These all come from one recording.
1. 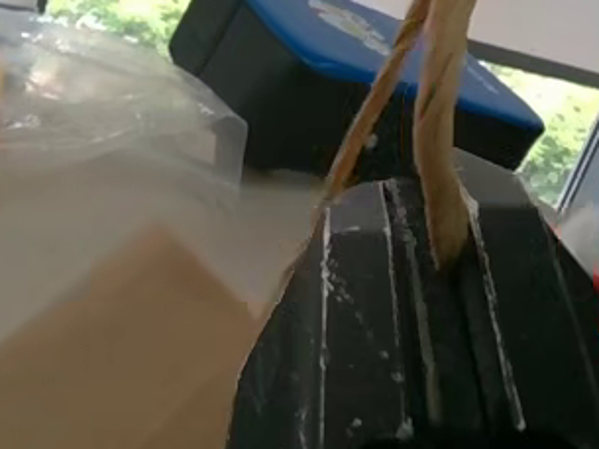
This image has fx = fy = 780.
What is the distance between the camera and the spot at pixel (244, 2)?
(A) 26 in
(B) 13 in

A

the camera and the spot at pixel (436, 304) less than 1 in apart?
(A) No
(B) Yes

A

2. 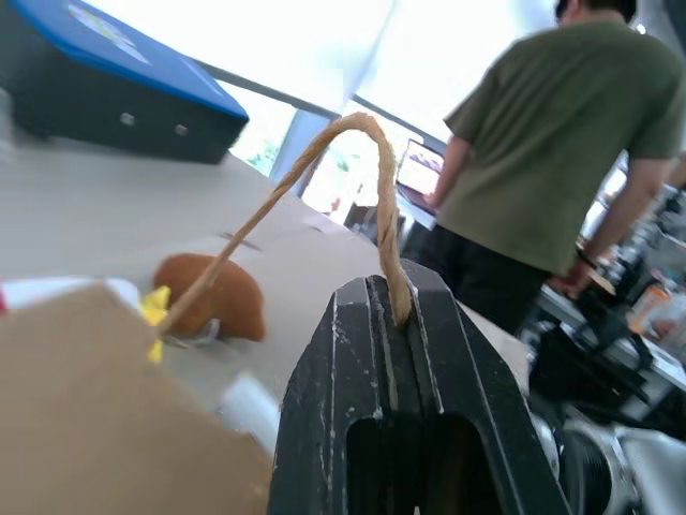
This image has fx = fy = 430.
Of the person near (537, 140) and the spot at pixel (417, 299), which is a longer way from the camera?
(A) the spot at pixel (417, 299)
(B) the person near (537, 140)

B

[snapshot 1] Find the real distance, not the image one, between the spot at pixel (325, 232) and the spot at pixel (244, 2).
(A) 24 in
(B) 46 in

A

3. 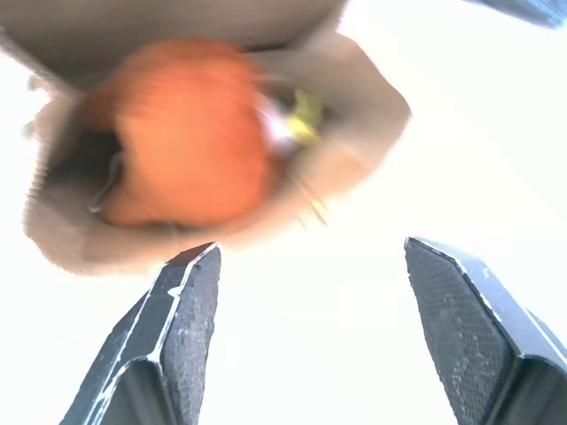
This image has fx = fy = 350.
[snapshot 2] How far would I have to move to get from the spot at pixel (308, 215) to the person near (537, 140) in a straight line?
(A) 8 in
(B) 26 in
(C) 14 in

B

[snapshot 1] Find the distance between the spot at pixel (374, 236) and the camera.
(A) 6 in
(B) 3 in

B

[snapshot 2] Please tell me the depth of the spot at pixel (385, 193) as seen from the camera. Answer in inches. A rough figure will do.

3 in

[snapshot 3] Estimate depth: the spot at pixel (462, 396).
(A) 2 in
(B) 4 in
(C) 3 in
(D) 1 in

C

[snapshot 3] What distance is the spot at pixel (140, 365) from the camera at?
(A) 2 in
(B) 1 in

A

